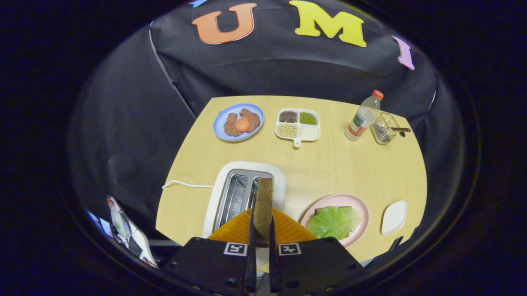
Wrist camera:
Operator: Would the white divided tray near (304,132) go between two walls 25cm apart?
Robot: yes
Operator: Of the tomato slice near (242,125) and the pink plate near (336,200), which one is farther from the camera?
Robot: the tomato slice
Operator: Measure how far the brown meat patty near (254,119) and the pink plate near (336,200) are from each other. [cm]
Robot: roughly 41.3cm
